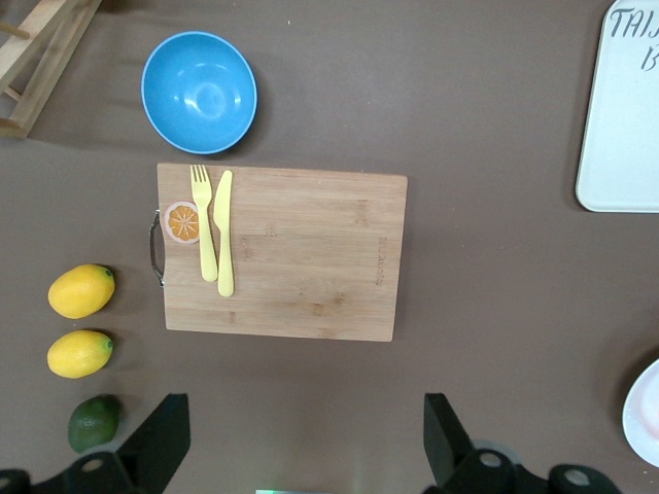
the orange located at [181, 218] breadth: 4.7 cm
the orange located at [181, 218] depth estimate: 53.1 cm
